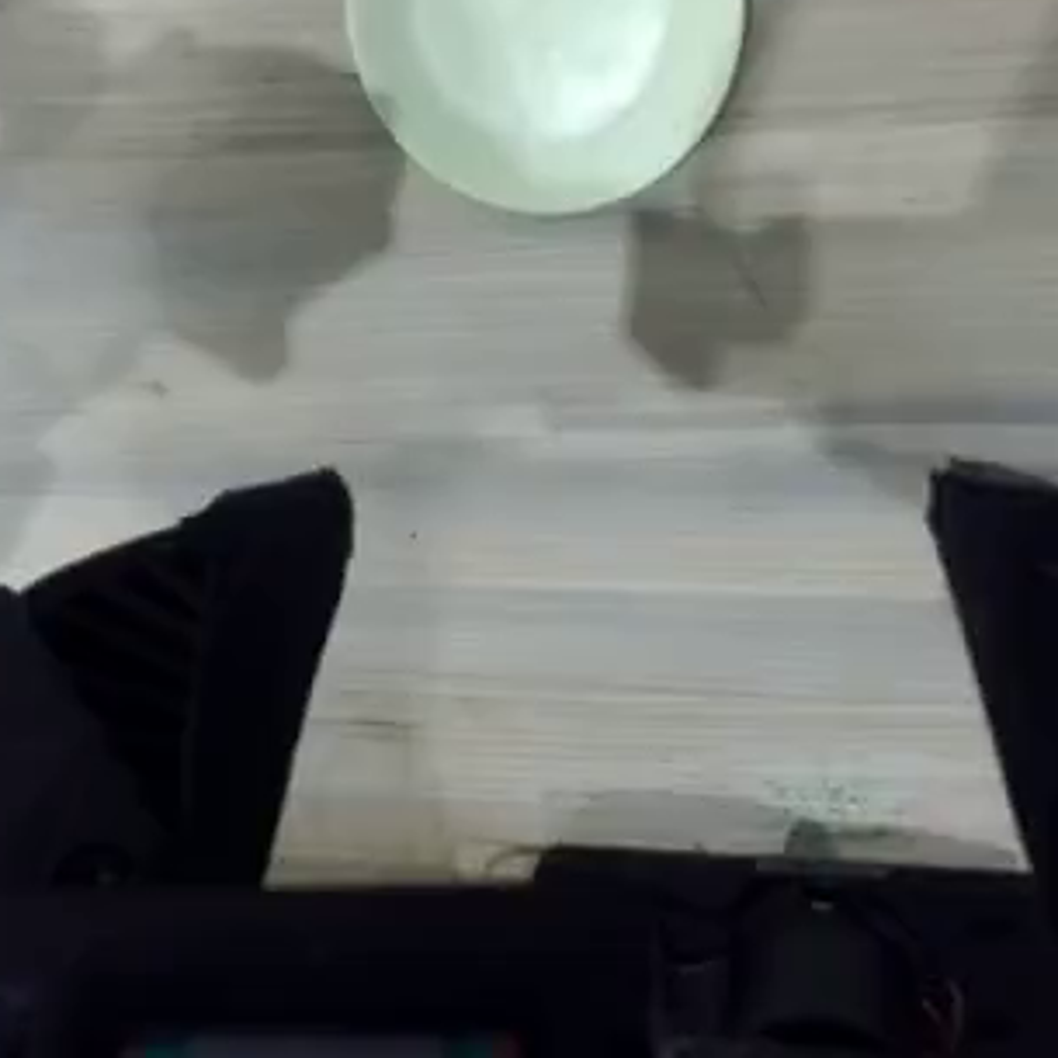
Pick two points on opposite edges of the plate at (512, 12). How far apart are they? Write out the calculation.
Physical span ≈ 11.5 cm
Opposite edges: (348, 12), (744, 12)
Apparent span = 744 - 348 = 396 px
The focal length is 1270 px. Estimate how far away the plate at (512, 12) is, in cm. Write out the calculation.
Depth = focal length × physical span / apparent span = 1270 × 11.5 / 396 = 36.9 cm
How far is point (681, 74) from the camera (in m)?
0.355
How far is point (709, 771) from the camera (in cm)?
42.7
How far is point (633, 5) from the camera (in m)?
0.353
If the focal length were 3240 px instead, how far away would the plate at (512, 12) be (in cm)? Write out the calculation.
Depth = focal length × physical span / apparent span = 3240 × 11.5 / 396 = 94.1 cm
